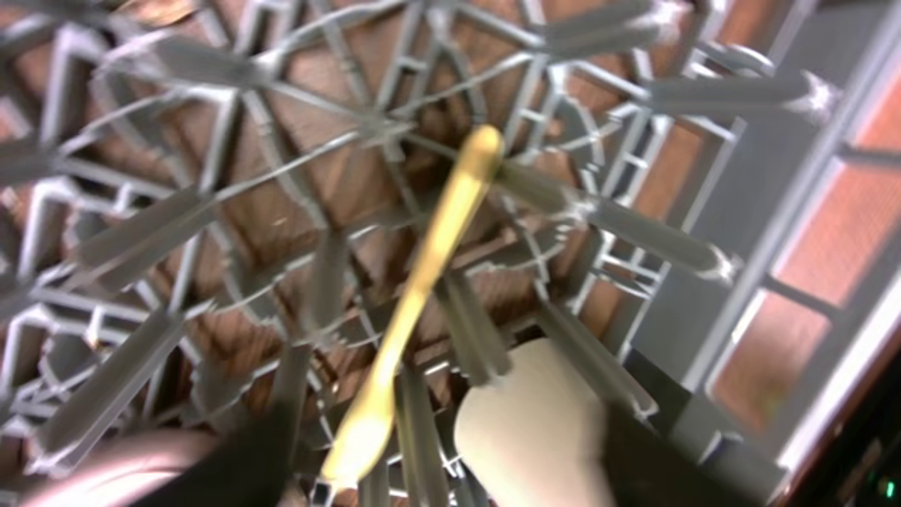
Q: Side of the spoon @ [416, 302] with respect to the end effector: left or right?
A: left
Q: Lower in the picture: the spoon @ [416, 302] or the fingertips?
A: the fingertips
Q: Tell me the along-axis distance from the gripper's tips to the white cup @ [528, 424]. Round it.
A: 6 cm
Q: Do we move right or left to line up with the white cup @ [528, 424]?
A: right
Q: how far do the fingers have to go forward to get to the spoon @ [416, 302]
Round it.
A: 9 cm
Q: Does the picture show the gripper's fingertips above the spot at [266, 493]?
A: yes
